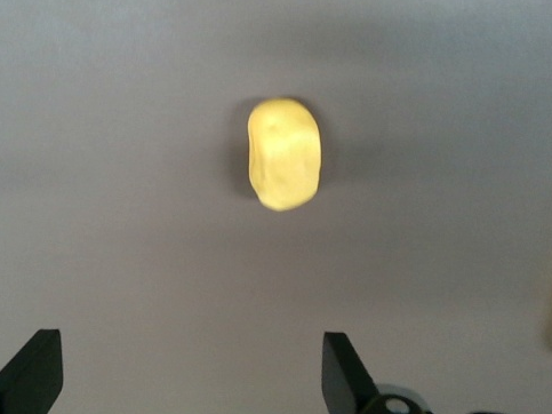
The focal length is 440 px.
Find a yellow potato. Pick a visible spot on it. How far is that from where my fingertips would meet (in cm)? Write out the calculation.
Where the fingertips would meet: pixel (192, 360), depth ≈ 16.4 cm
Yellow potato: pixel (284, 167), depth ≈ 32.5 cm
Ahead = object depth − fingertip depth = 32.5 − 16.4 = 16.1 cm
Right of the fingertips ≈ 5.7 cm
Down from the fingertips ≈ -8.0 cm
Straight-line distance = √(ahead² + right² + down²) = √(16.1² + 5.7² + (-8.0)²) = 18.9 cm
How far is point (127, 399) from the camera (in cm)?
48.9
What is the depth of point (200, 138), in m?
0.384
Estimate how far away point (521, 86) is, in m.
0.359
